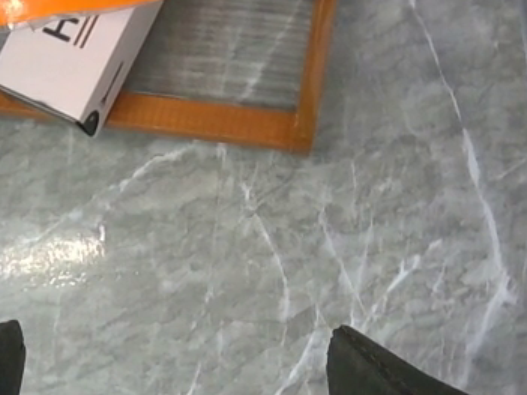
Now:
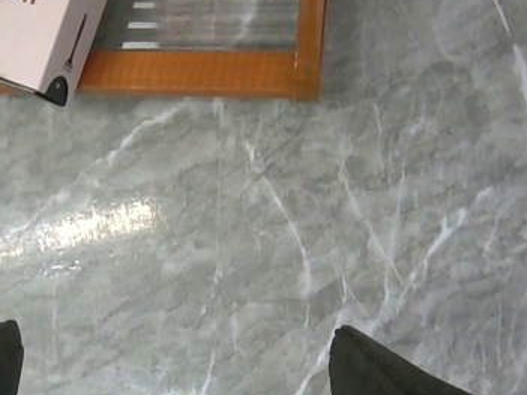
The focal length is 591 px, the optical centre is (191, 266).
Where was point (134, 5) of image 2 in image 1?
[157, 59]
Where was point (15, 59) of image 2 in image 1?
[60, 91]
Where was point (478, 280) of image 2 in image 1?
[426, 315]
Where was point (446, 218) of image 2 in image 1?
[404, 262]
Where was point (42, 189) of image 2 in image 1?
[57, 207]
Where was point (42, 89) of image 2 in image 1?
[82, 119]
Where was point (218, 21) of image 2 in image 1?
[227, 81]
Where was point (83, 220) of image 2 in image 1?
[92, 237]
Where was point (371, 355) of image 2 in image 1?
on the gripper
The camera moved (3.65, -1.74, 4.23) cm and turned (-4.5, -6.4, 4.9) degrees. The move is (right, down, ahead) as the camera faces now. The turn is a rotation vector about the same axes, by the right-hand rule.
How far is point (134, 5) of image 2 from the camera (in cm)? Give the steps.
Same point in image 1: (157, 59)
Lens distortion: small
Corrected for the turn = (157, 59) rotated by (4.5, 6.4, -4.9) degrees = (203, 7)
Shift in x = 203 - 134 = 69 px
Pixels from centre = 203 - 191 = 12 px
Depth = (focal length * move right - pixels from centre * move ahead) / shift = (591 * 3.65 - 12 * 4.23) / 69 = (2157.15 - 50.76) / 69 = 2106.39 / 69 = 30.5 cm
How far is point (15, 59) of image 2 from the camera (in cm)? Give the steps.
Same point in image 1: (60, 91)
Lens distortion: small
Corrected for the turn = (60, 91) rotated by (4.5, 6.4, -4.9) degrees = (109, 53)
Shift in x = 109 - 15 = 94 px
Pixels from centre = 109 - 191 = -82 px
Depth = (focal length * move right - pixels from centre * move ahead) / shift = (591 * 3.65 - (-82) * 4.23) / 94 = (2157.15 - (-346.86)) / 94 = 2504.01 / 94 = 26.6 cm
